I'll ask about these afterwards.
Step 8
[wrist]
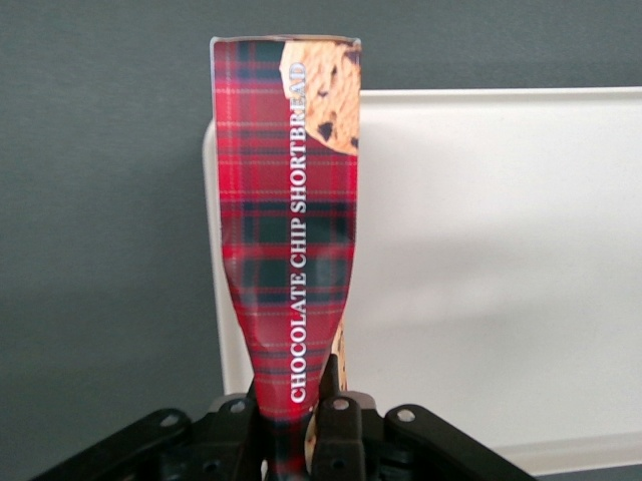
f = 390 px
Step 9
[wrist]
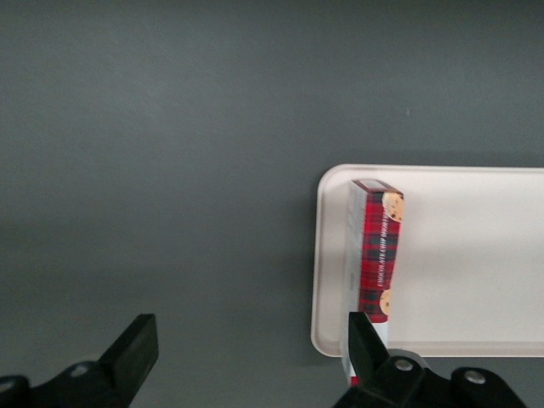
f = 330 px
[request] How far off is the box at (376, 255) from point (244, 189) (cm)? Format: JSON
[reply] {"answer_cm": 17.3}
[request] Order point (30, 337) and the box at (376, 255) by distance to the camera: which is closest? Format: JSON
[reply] {"answer": "box at (376, 255)"}
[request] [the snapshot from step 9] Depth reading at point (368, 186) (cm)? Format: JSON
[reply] {"answer_cm": 33.8}
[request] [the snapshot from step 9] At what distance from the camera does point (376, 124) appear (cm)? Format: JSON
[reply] {"answer_cm": 38.4}
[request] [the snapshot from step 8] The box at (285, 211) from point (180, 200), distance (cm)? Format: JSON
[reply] {"answer_cm": 14.4}
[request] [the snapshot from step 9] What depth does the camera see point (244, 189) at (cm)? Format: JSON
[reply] {"answer_cm": 39.8}
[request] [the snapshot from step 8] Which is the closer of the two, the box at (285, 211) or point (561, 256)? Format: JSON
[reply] {"answer": "box at (285, 211)"}
